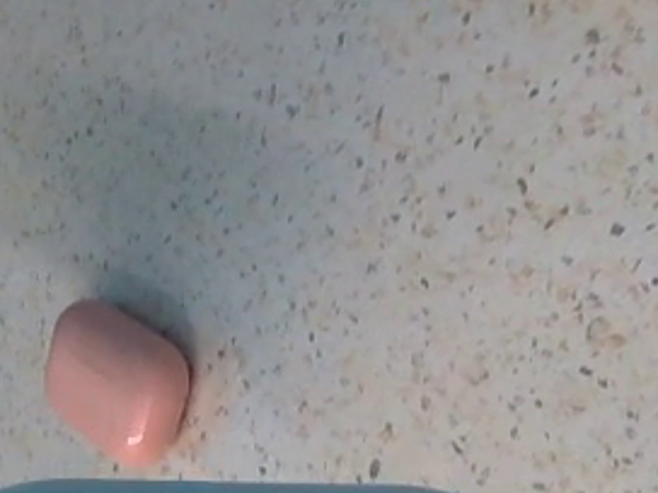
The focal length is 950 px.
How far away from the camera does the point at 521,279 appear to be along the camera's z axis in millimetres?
236

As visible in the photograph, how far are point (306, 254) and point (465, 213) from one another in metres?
0.053

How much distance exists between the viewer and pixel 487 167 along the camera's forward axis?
0.243 meters

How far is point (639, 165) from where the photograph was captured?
0.220m

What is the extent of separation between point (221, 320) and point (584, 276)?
0.117 metres

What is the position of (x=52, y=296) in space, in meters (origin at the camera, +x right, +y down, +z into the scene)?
(-0.106, 0.019, 0.352)

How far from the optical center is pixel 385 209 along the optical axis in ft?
0.856

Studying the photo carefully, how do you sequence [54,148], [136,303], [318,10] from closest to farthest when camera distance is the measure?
[318,10] → [136,303] → [54,148]

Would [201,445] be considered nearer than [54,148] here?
Yes

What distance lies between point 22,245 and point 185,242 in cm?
9.2

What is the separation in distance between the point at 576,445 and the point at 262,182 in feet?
0.389

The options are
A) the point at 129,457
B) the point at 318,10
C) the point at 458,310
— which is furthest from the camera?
the point at 129,457

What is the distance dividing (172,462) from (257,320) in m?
0.062

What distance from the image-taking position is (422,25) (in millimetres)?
255

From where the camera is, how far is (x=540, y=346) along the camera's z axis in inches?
9.18

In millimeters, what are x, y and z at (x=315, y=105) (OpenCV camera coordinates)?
(-4, -41, 276)

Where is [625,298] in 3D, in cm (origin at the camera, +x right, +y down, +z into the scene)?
(6.6, 1.2, 22.2)

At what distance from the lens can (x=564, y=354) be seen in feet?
0.754

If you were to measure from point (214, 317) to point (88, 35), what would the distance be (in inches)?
4.70

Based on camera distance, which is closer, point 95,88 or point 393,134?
point 393,134

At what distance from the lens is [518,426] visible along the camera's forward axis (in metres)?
0.236

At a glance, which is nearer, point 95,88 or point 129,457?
point 129,457

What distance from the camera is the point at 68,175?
1.135 feet
